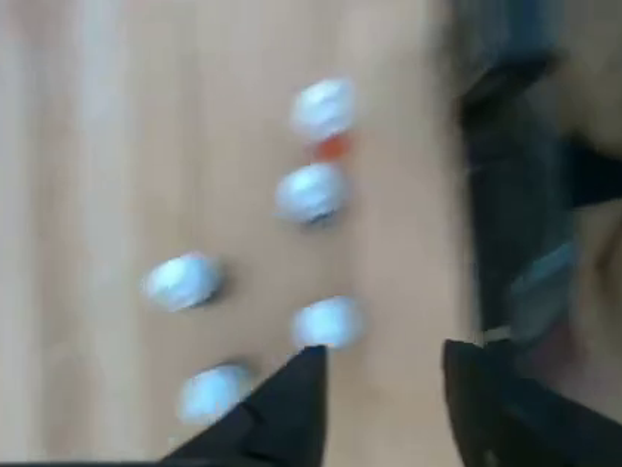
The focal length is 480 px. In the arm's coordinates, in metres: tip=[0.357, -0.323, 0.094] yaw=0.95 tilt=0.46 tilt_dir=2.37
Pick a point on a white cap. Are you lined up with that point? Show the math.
White cap: pixel (183, 281)
Spot straight below the gripper: (346, 340)
Error right in the picture ≈ -0.061 m
Error up in the picture ≈ 0.023 m
Picture right, in the arm's axes = (cos(yaw), sin(yaw)) = (cos(0.95), sin(0.95)) = (0.582, 0.813)
Picture up, in the arm's axes = (-sin(yaw), cos(yaw)) = (-0.813, 0.582)
Move = error right · picture right + error up · picture up = -0.061 · (0.582, 0.813) + 0.023 · (-0.813, 0.582) = (-0.054, -0.036) m
Goal = tip + move = (0.357, -0.323) + (-0.054, -0.036) = (0.303, -0.359) m
Length of the move = √((-0.054)² + (-0.036)²) = 0.065 m
Lined up (within 0.02 m)? 0.065 ≥ 0.02, so no
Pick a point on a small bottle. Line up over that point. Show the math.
Small bottle: pixel (312, 186)
Spot straight below the gripper: (346, 340)
Error right in the picture ≈ -0.014 m
Error up in the picture ≈ 0.056 m
Picture right, in the arm's axes = (cos(yaw), sin(yaw)) = (cos(0.95), sin(0.95)) = (0.582, 0.813)
Picture up, in the arm's axes = (-sin(yaw), cos(yaw)) = (-0.813, 0.582)
Move = error right · picture right + error up · picture up = -0.014 · (0.582, 0.813) + 0.056 · (-0.813, 0.582) = (-0.054, 0.021) m
Goal = tip + move = (0.357, -0.323) + (-0.054, 0.021) = (0.303, -0.302) m
Length of the move = √((-0.054)² + 0.021²) = 0.058 m
Lined up before moving (within 0.02 m)? 0.058 ≥ 0.02, so no
